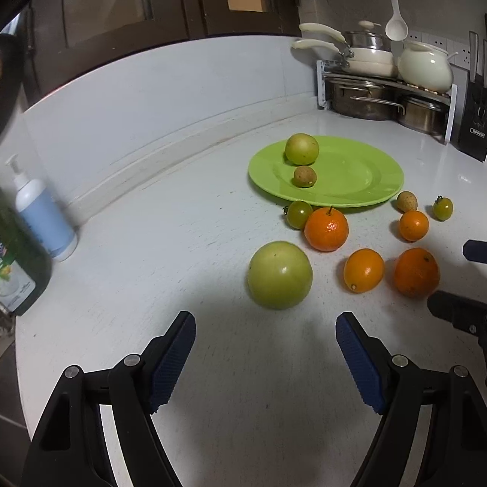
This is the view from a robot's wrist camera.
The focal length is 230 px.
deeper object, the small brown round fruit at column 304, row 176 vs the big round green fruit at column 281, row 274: The small brown round fruit.
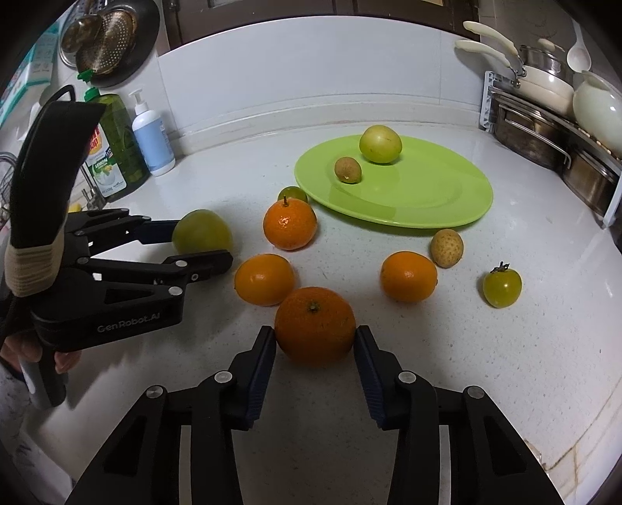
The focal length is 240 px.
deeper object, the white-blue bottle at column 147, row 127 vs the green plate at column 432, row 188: The white-blue bottle.
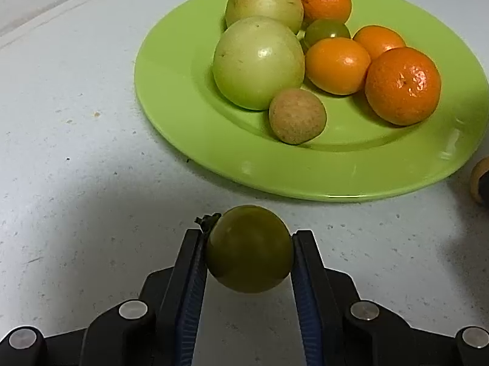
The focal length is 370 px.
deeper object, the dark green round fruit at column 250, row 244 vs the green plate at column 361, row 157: The green plate.
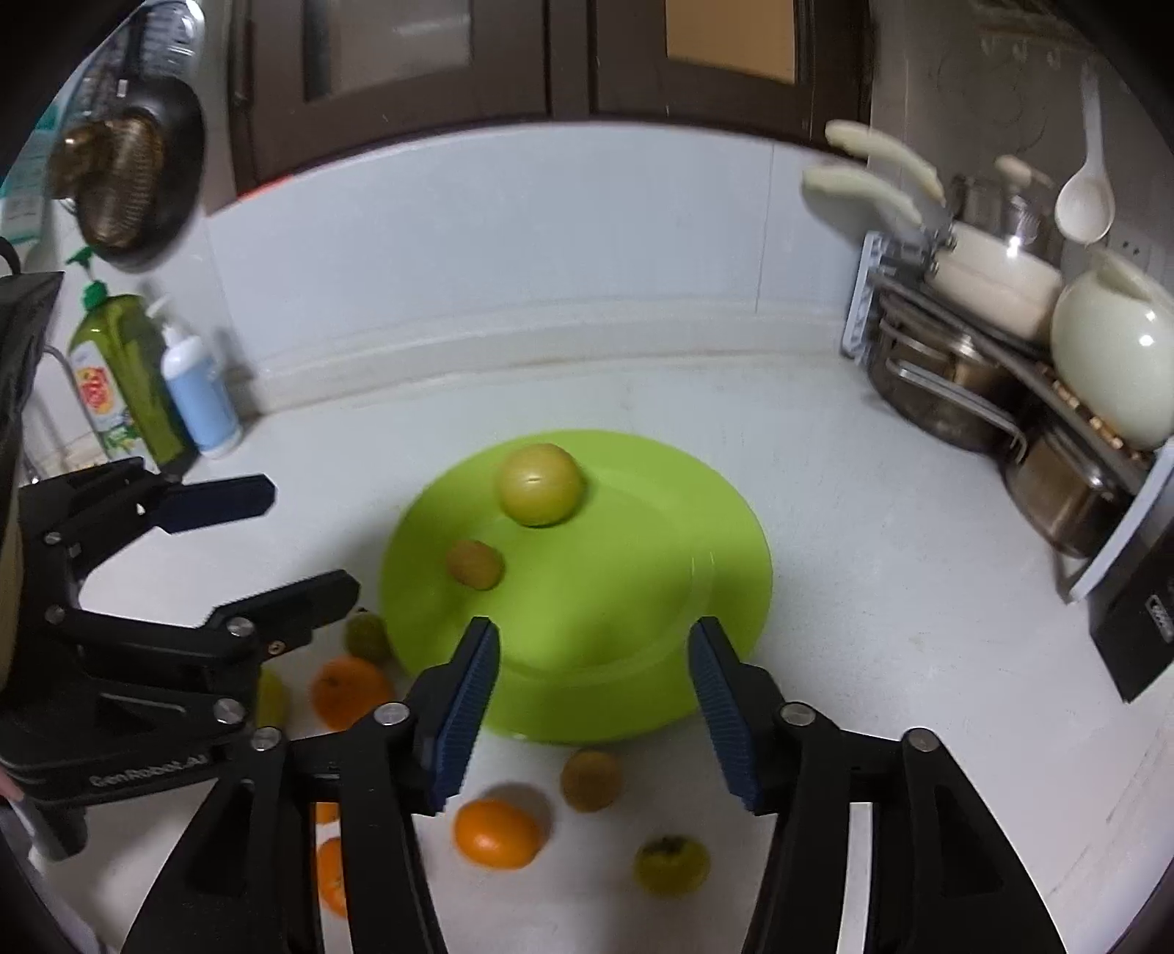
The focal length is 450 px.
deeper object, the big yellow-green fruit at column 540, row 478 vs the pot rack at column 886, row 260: The pot rack.
